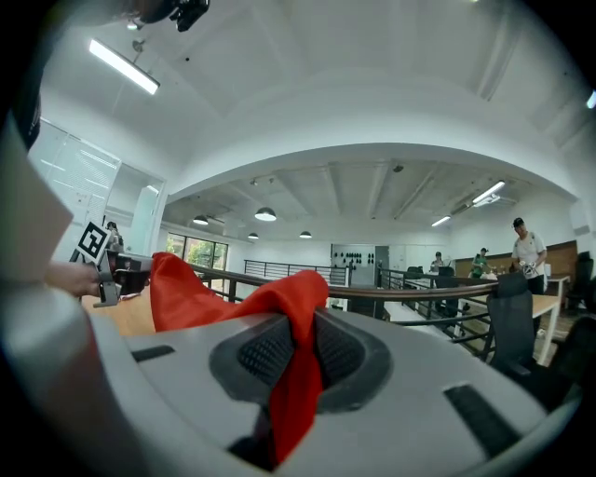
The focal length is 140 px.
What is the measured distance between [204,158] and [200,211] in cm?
430.5

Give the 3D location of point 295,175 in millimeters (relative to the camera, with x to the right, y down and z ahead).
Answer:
(-186, -1935, 4207)

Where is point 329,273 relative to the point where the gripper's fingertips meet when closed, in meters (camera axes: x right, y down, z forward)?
(1.536, 1.976, 7.413)

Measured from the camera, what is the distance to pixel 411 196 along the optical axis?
4.104m

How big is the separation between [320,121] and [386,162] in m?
2.665

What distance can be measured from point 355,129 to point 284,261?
23.339 feet

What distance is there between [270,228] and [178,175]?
5719 millimetres

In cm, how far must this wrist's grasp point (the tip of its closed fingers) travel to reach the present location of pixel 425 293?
112.2

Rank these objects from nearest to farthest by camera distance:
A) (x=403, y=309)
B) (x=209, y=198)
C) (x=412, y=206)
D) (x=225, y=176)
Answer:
(x=225, y=176) → (x=403, y=309) → (x=412, y=206) → (x=209, y=198)

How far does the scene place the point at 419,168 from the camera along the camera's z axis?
9.327ft

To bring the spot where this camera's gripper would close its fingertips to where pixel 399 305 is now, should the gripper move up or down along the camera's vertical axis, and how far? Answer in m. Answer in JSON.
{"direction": "down", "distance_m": 1.968}

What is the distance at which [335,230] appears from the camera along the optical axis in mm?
6974

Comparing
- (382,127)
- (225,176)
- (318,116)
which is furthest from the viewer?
(225,176)

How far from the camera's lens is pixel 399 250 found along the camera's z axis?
5.771 m

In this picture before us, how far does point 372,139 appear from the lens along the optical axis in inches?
41.28

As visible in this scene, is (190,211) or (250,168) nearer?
(250,168)

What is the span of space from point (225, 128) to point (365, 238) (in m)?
6.641

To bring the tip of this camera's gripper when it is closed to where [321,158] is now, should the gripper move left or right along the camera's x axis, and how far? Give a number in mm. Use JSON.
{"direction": "right", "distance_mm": 217}

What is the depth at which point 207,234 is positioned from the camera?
5664 millimetres

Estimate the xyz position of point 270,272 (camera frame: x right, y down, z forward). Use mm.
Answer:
(-1789, 2062, 7825)

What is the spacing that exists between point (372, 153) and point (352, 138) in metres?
0.239

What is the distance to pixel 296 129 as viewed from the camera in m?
1.372

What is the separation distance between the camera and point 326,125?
1254mm

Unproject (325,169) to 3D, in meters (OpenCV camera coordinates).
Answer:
(0.688, -1.950, 3.767)

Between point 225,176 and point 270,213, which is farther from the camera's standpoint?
point 270,213

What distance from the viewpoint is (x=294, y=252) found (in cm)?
761.4

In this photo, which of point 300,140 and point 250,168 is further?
point 250,168
